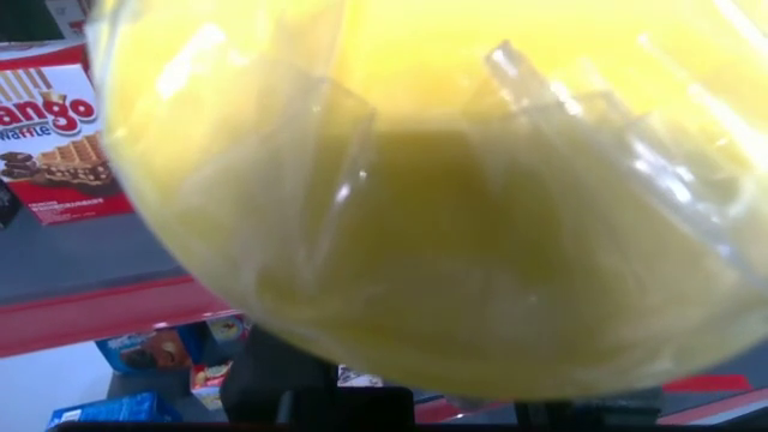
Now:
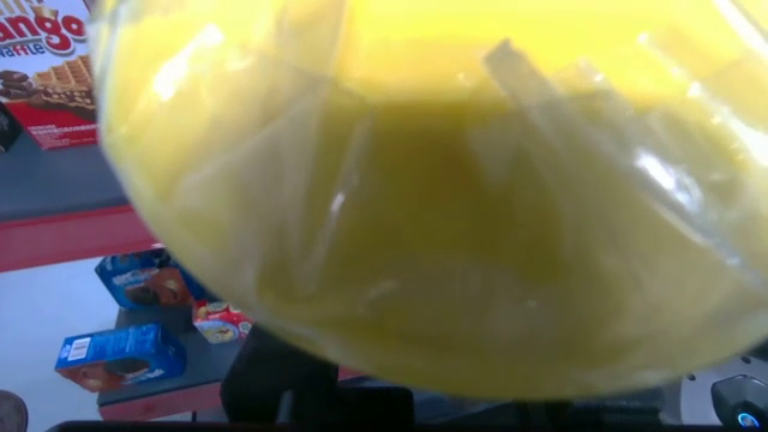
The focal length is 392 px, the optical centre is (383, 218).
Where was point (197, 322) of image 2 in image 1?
[195, 389]
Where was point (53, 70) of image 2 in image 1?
[58, 149]
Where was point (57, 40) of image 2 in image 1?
[63, 121]
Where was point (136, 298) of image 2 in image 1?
[131, 361]
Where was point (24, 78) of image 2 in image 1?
[28, 158]
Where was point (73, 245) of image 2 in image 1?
[68, 327]
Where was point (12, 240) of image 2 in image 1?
[3, 325]
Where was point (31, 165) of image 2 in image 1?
[30, 241]
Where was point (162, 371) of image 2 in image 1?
out of view
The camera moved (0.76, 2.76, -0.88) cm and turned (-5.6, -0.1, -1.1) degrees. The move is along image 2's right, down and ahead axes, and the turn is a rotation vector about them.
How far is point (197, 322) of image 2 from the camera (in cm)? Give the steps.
In image 1: (195, 389)
Lens distortion: small
Without the rotation = (195, 389) rotated by (5.6, 0.1, 1.1) degrees = (200, 342)
Parallax in y = 342 - 322 = 20 px
Pixels from centre = 342 - 218 = 124 px
Depth = (focal length * move down - pixels from centre * move ahead) / parallax = (392 * 2.76 - 124 * (-0.88)) / 20 = (1081.92 - (-109.12)) / 20 = 1191.04 / 20 = 59.6 cm
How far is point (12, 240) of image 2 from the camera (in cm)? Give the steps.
In image 1: (3, 325)
Lens distortion: small
Without the rotation = (3, 325) rotated by (5.6, 0.1, 1.1) degrees = (11, 278)
Parallax in y = 278 - 240 = 38 px
Pixels from centre = 278 - 218 = 60 px
Depth = (focal length * move down - pixels from centre * move ahead) / parallax = (392 * 2.76 - 60 * (-0.88)) / 38 = (1081.92 - (-52.8)) / 38 = 1134.72 / 38 = 29.9 cm
